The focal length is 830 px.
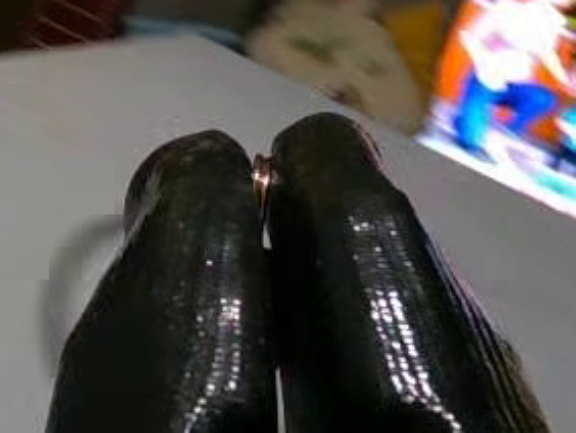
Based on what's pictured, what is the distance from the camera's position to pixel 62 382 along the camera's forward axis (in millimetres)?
66

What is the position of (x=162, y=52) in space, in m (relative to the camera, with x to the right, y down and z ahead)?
(-0.130, -0.169, 0.832)

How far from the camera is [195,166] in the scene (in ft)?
0.277

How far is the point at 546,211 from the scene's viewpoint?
0.750 m

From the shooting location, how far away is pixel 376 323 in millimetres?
67

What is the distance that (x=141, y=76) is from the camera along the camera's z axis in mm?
778

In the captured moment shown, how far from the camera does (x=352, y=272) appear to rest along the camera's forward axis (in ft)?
0.231

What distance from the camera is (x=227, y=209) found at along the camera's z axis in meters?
0.078

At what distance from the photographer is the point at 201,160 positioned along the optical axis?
0.086m

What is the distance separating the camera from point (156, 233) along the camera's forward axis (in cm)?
7.4
